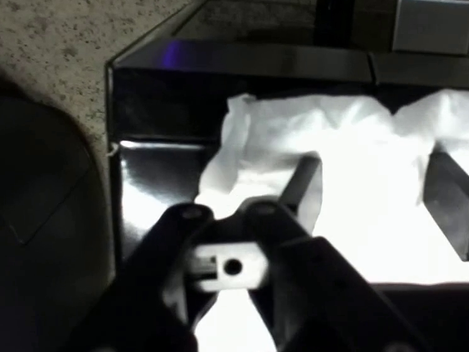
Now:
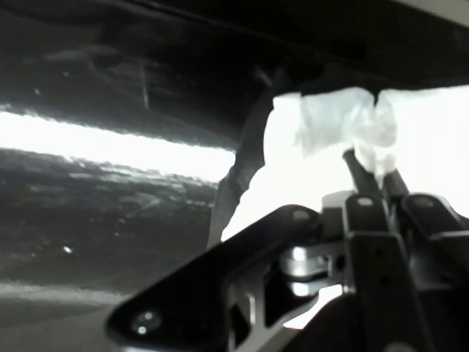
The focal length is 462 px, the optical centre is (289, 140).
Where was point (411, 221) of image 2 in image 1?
on the gripper
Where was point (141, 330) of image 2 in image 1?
on the gripper
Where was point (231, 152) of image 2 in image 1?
out of view
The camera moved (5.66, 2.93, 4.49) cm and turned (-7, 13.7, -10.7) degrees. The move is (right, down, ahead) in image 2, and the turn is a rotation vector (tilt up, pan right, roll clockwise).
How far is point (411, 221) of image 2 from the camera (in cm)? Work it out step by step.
Same point in image 1: it moves with the camera, so can't triangulate
Depth by eye ≈ 12.5 cm
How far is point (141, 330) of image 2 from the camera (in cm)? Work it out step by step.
Same point in image 1: it moves with the camera, so can't triangulate
Depth by eye ≈ 8.3 cm
